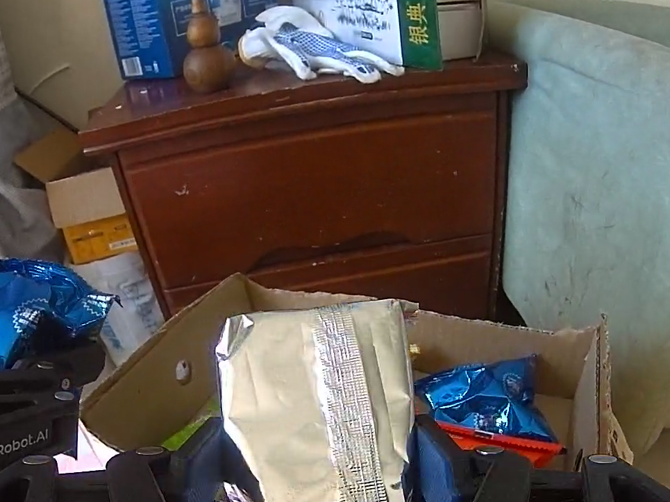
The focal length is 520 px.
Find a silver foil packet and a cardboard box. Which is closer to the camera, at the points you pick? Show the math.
Silver foil packet: at (313, 387), depth: about 12.5 cm
Cardboard box: at (166, 381), depth: about 35.1 cm
Compare the depths: 12.5 < 35.1
Closer: silver foil packet
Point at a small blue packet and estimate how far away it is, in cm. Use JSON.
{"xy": [479, 397], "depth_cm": 29.1}
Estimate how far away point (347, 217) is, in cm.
59.2
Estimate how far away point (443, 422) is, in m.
0.279
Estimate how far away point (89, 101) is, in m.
0.833
